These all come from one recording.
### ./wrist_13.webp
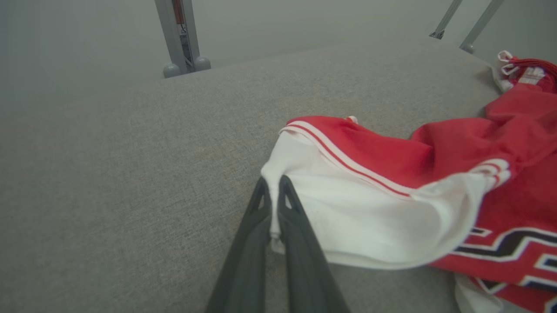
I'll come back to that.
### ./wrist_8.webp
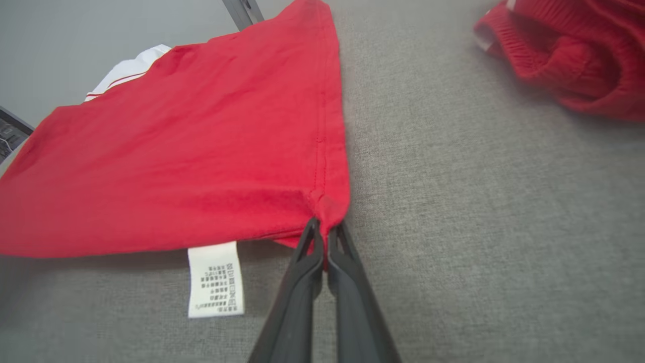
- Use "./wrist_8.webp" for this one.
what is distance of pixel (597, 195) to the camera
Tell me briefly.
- The distance from the camera to pixel (597, 195) is 4.2 inches.
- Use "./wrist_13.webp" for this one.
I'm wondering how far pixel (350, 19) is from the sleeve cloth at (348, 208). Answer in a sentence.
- The actual distance between the sleeve cloth at (348, 208) and pixel (350, 19) is close to 28.5 inches.
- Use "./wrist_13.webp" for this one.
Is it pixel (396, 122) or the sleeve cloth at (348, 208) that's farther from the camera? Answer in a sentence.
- Looking at pixel (396, 122) and the sleeve cloth at (348, 208), the one further back is pixel (396, 122).
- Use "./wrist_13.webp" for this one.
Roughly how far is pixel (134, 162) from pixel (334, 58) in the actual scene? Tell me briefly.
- distance from pixel (134, 162) to pixel (334, 58) is roughly 12.1 inches
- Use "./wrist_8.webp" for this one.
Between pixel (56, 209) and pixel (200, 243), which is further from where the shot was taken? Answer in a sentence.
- In terms of distance to the camera, between pixel (200, 243) and pixel (56, 209) the larger belongs to pixel (56, 209).
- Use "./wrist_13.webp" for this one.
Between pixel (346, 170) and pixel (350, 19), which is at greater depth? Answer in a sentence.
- Of pixel (346, 170) and pixel (350, 19), the one sitting further away is pixel (350, 19).
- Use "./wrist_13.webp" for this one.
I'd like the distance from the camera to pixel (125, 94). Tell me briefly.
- The photo places pixel (125, 94) at a depth of 9.4 inches.
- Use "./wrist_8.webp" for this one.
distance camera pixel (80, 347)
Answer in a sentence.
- Relative to the camera, pixel (80, 347) sits at a depth of 6.3 inches.
